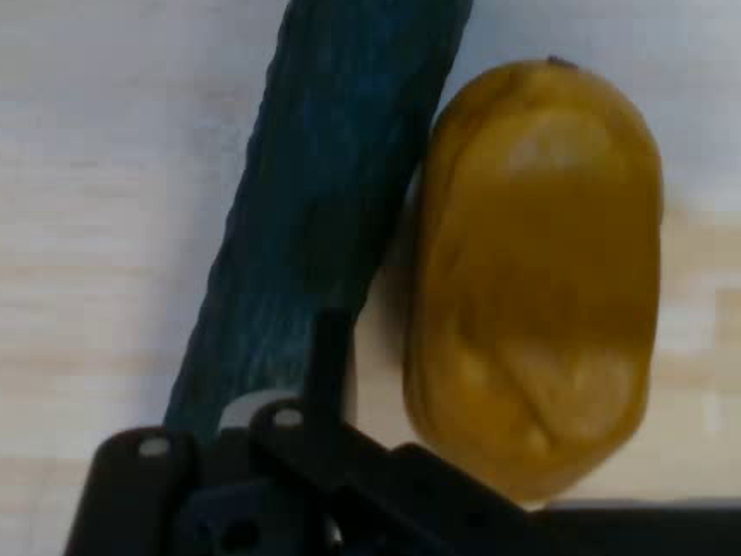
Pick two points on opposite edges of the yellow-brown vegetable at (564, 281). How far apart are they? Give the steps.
Real span ≈ 4.7 cm
Opposite edges: (418, 268), (657, 290)
Span in pixels = √((657 - 418)² + (290 - 268)²) = 240 px
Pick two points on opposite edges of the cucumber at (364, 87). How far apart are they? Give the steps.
Real span ≈ 3.7 cm
Opposite edges: (274, 57), (432, 110)
Span in pixels = √((432 - 274)² + (110 - 57)²) = 167 px
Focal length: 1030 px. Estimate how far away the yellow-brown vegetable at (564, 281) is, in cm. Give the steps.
Depth = focal length · real span / span in pixels = 1030 · 4.7 / 240 = 20.2 cm
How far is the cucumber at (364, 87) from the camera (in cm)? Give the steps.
Depth = focal length · real span / span in pixels = 1030 · 3.7 / 167 = 22.8 cm
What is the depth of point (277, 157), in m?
0.23
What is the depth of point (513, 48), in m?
0.26
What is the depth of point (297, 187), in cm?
22.5
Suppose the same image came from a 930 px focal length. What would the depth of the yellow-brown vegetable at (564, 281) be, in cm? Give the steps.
Depth = focal length · real span / span in pixels = 930 · 4.7 / 240 = 18.2 cm
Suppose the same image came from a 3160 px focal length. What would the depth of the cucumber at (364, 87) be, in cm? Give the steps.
Depth = focal length · real span / span in pixels = 3160 · 3.7 / 167 = 70.0 cm
